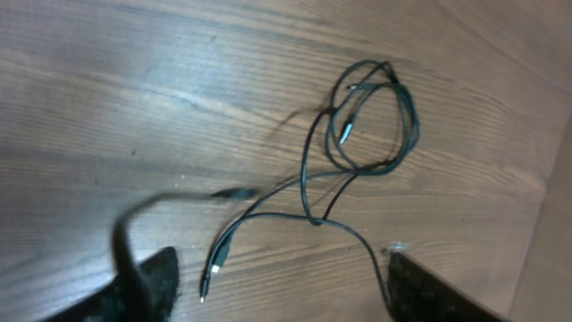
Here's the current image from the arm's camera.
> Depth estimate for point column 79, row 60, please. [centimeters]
approximately 23.8 cm
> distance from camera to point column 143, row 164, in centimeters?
approximately 27.8 cm
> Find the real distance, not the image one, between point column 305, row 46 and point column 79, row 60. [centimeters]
approximately 22.1 cm
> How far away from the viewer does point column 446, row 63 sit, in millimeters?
approximately 462 mm
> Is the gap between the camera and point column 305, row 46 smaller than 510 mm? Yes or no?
yes
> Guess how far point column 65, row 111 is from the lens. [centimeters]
approximately 24.0 cm
